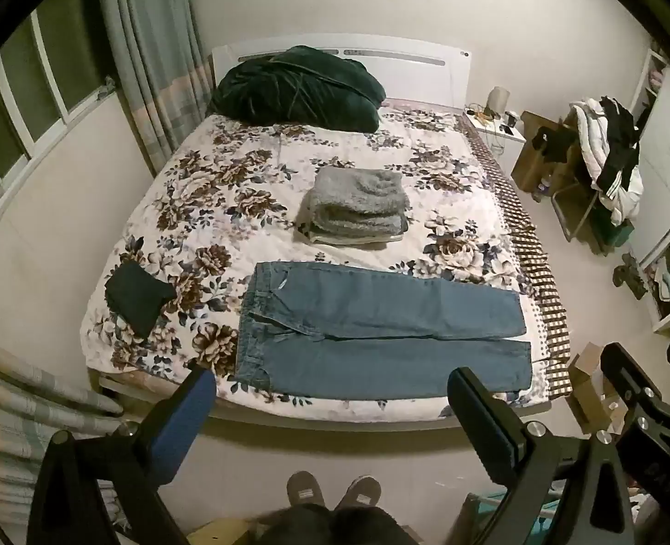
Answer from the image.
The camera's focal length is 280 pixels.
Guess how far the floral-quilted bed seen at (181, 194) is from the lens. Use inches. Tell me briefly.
Looks like 39.8 inches.

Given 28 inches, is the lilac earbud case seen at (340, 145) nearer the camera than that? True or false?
I can't tell, because I don't see any lilac earbud case.

